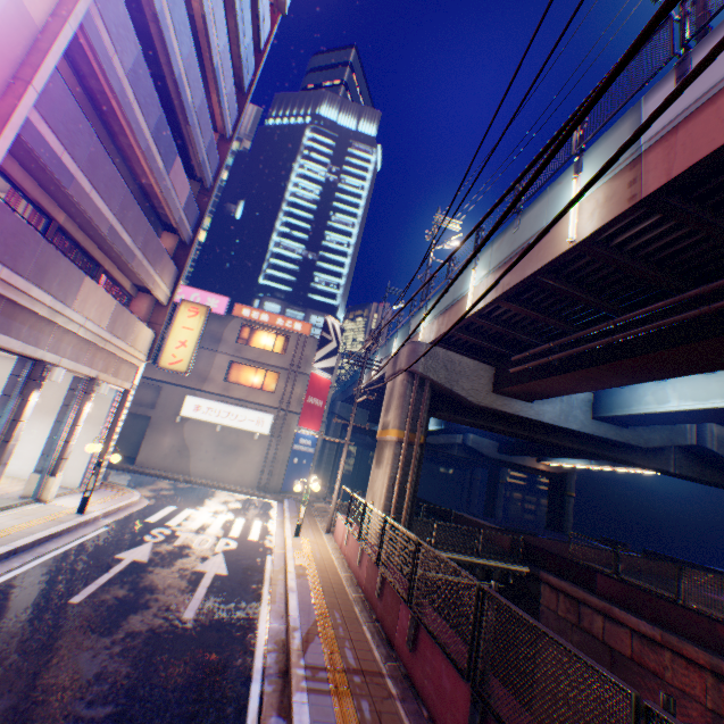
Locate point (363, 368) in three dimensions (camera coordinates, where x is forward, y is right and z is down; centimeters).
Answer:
(1833, 7, 34)

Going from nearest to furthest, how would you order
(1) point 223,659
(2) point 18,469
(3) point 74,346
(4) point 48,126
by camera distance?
(1) point 223,659 → (4) point 48,126 → (3) point 74,346 → (2) point 18,469

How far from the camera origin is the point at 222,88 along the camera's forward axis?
53.8ft

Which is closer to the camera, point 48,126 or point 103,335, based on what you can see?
point 48,126

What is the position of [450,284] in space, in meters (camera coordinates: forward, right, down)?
(3.41, 0.83, -0.73)

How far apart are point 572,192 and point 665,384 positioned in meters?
10.6

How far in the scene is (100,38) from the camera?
343 inches

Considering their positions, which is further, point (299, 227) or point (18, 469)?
point (299, 227)

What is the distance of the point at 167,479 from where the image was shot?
22.6 m

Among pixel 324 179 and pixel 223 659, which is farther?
pixel 324 179

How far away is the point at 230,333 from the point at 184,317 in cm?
1049

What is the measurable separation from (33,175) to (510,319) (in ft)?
49.3

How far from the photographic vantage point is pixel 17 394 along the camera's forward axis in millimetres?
9813

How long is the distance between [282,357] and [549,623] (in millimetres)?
21982

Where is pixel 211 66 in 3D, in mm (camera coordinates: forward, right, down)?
(15149, -6253, -12340)

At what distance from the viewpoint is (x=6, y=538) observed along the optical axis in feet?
28.0

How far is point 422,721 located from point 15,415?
38.6 feet

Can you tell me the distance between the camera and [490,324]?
538 inches

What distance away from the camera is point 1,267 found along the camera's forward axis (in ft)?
25.3

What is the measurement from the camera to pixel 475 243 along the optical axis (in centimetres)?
1417

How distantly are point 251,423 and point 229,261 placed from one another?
1541 inches

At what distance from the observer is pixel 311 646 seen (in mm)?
6810

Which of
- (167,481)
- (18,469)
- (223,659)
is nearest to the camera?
(223,659)
